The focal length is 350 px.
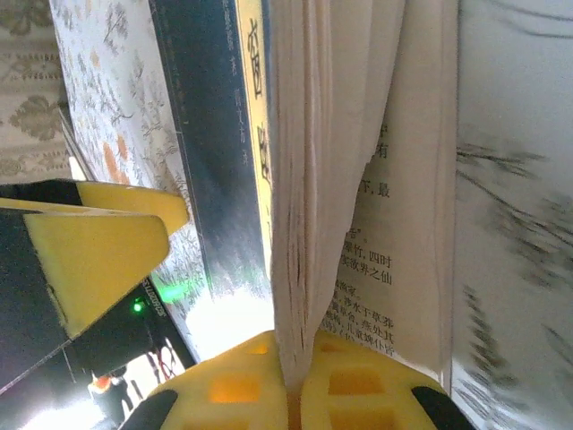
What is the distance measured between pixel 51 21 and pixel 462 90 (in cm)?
48.8

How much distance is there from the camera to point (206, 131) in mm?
152

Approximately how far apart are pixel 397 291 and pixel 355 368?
0.102ft

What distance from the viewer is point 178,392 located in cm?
6.3

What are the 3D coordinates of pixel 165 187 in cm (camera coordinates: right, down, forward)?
(-7.8, -1.7, 21.9)

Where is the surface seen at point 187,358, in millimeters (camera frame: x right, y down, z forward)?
(-85, 121, 292)

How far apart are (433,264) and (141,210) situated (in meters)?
0.17

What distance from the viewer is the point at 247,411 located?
0.06 meters

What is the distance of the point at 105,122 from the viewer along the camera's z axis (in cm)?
29.0

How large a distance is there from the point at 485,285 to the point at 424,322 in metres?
0.02

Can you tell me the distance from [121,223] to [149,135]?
12.7 cm

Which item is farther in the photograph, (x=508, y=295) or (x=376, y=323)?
(x=376, y=323)

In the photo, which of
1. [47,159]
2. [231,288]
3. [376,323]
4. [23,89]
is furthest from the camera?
[47,159]

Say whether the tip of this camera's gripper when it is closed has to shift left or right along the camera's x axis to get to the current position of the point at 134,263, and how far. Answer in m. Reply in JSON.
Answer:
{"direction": "left", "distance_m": 0.050}

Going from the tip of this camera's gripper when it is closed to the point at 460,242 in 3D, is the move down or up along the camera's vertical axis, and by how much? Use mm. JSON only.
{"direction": "up", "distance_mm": 29}

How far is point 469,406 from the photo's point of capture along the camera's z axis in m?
0.09

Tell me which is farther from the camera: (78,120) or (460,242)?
(78,120)

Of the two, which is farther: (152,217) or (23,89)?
(23,89)

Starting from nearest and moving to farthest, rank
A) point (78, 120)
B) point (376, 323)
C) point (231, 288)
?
point (376, 323) → point (231, 288) → point (78, 120)

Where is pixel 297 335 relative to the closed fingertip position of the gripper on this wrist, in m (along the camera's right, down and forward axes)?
(0.001, -0.010, -0.020)

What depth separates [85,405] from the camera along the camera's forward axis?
0.29 meters

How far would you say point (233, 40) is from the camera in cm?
11.4

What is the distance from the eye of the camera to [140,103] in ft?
0.69

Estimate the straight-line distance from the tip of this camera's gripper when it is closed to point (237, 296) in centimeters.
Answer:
8.9

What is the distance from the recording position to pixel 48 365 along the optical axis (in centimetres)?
25.7

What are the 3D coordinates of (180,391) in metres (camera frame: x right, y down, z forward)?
(-0.020, 0.032, 0.063)
